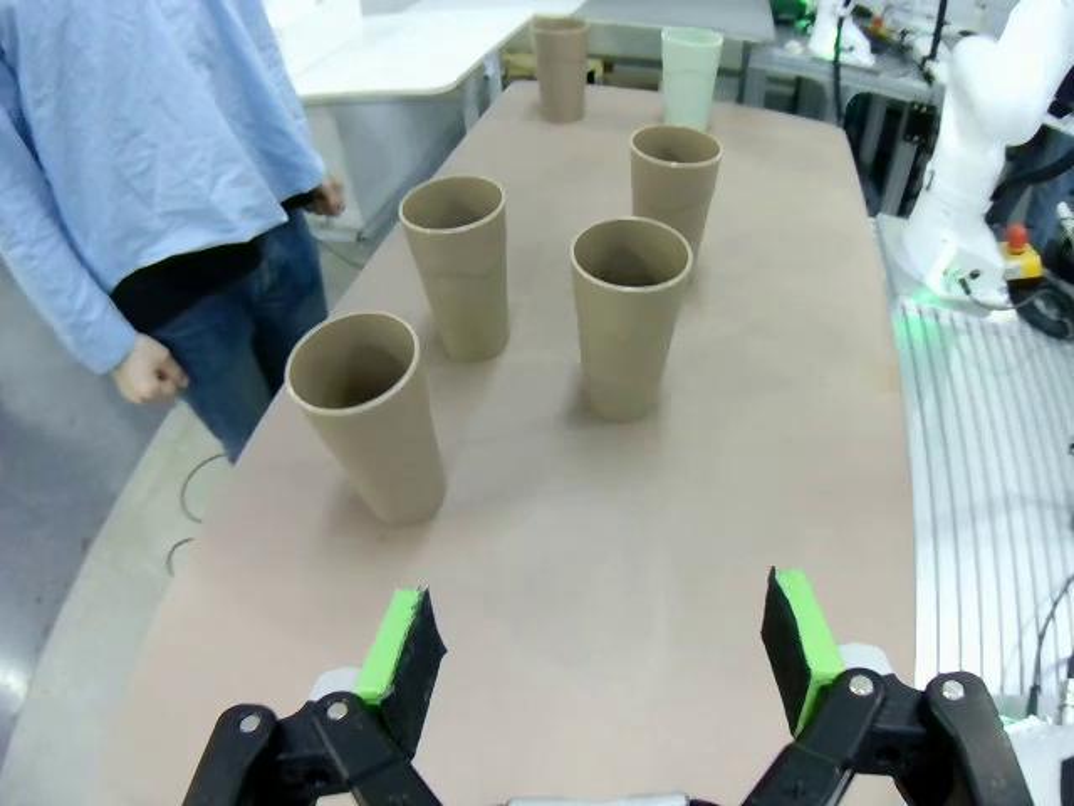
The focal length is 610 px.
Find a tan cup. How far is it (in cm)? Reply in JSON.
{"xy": [356, 382], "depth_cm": 42.9}
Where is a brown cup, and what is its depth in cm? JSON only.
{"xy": [561, 37], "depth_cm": 76.5}
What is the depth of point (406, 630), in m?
0.113
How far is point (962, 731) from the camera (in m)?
0.066
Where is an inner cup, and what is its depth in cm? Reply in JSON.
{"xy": [628, 252], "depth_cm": 46.7}
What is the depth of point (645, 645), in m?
0.406
